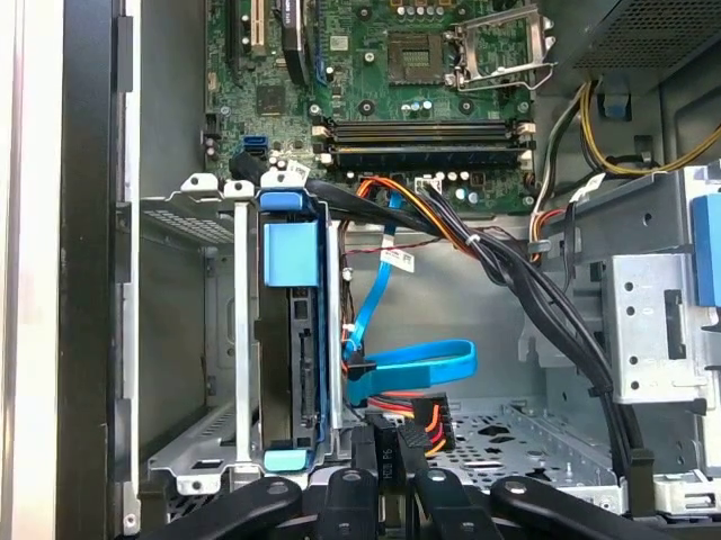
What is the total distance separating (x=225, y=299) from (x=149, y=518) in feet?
0.612

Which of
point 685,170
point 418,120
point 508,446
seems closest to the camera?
point 685,170

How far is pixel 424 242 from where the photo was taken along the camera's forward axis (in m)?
0.287

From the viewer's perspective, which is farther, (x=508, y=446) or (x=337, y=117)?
(x=337, y=117)

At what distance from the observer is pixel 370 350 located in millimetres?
337

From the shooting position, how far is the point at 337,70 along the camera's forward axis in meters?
0.333

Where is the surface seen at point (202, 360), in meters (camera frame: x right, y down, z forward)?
(-0.112, 0.060, 0.319)

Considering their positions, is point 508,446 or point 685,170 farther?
point 508,446

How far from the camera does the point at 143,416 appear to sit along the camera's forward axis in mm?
196

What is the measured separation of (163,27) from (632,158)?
0.337m

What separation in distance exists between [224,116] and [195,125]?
0.034 meters

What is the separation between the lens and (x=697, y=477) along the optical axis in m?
0.177

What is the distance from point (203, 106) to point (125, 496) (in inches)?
10.24

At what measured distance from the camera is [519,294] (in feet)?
0.792

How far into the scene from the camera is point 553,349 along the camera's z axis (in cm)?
27.8

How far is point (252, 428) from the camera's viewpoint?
18.7 cm

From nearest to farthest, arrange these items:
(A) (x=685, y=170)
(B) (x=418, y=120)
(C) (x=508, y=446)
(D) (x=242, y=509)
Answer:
(D) (x=242, y=509)
(A) (x=685, y=170)
(C) (x=508, y=446)
(B) (x=418, y=120)

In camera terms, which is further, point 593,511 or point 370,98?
point 370,98

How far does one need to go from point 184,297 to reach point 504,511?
0.243 metres

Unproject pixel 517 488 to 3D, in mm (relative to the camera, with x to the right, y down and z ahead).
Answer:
(38, 50, 105)

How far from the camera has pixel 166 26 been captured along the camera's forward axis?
249 mm

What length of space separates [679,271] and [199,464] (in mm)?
217

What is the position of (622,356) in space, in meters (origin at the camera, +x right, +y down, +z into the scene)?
(0.107, 0.032, 0.180)
